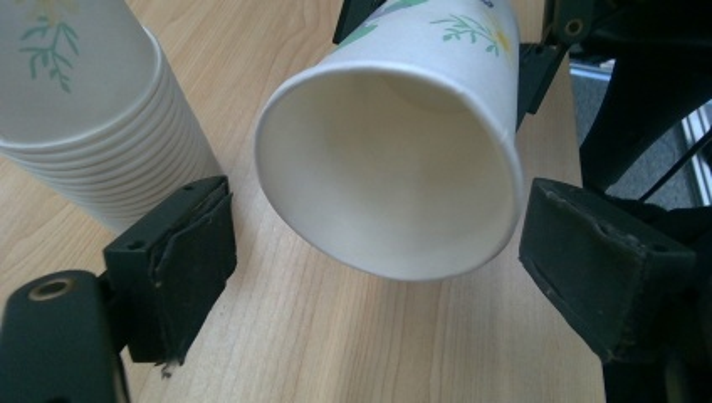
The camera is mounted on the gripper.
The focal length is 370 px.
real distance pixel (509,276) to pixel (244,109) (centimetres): 20.9
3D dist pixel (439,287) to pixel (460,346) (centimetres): 3.3
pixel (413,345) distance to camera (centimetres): 19.3
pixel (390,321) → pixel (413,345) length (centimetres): 1.7
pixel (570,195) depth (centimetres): 8.7
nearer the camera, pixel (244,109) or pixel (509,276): pixel (509,276)
